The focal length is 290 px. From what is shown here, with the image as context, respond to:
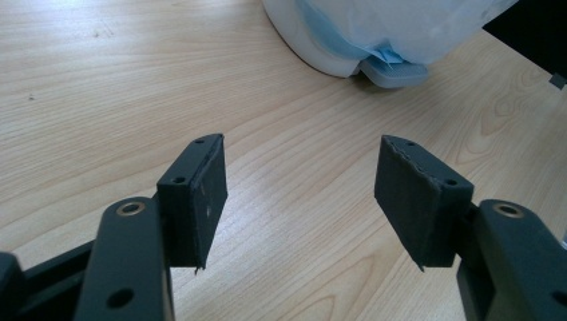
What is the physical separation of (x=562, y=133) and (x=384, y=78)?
273 millimetres

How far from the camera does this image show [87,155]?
0.558 ft

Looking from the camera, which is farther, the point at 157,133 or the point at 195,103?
the point at 195,103

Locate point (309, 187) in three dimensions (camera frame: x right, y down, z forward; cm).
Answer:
(1.9, 1.9, 20.1)

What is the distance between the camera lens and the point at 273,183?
0.195 m

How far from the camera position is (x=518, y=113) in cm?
35.4

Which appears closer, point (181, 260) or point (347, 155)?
point (181, 260)

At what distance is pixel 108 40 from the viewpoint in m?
0.229

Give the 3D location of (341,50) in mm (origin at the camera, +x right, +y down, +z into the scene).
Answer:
(52, -95, 251)

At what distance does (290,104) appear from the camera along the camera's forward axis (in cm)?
24.6

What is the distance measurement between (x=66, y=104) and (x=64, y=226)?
8.5cm

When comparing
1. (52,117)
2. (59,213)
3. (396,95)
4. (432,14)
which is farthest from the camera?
(396,95)

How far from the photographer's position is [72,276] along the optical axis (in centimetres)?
6.5

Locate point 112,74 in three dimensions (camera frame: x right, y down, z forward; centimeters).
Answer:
(-12.4, -6.3, 21.1)

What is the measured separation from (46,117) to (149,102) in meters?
0.060

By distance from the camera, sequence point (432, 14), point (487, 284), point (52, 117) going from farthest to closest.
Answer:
point (432, 14), point (52, 117), point (487, 284)

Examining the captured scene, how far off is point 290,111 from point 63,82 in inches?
6.42

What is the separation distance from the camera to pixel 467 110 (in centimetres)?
32.2

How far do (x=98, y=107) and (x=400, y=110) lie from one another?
25.8cm

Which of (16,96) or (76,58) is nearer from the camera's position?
(16,96)

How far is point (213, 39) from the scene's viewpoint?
0.269 metres

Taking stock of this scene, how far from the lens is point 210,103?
22.2cm

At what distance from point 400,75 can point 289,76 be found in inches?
3.98
